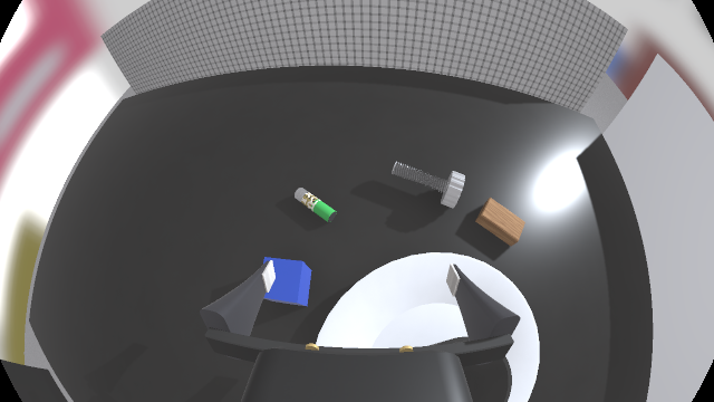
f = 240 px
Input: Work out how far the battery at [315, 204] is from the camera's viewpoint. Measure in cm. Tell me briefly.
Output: Seen from the camera, the battery at [315, 204] lies at a depth of 25.1 cm.
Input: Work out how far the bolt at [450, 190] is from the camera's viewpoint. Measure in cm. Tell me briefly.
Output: Seen from the camera, the bolt at [450, 190] lies at a depth of 23.3 cm.
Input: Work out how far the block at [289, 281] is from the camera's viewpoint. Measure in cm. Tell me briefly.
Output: Seen from the camera, the block at [289, 281] lies at a depth of 19.1 cm.
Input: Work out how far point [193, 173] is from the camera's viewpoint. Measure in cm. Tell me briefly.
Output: Seen from the camera, point [193, 173] lies at a depth of 29.9 cm.
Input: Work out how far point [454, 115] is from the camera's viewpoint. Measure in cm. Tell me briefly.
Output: Seen from the camera, point [454, 115] lies at a depth of 33.3 cm.
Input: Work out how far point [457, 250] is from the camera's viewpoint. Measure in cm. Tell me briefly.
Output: Seen from the camera, point [457, 250] lies at a depth of 23.5 cm.
